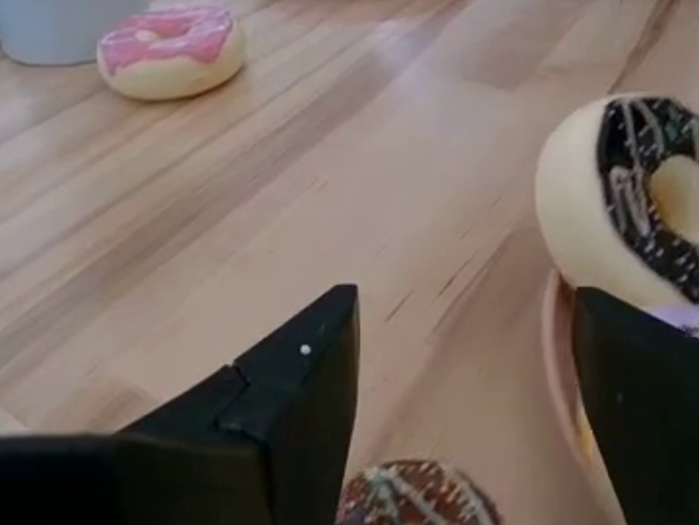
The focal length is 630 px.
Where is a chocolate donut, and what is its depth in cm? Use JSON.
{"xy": [413, 506], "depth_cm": 15.3}
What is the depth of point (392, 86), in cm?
36.1
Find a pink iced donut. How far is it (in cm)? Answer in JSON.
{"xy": [171, 49], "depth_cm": 33.6}
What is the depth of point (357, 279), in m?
0.240
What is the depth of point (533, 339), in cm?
21.7
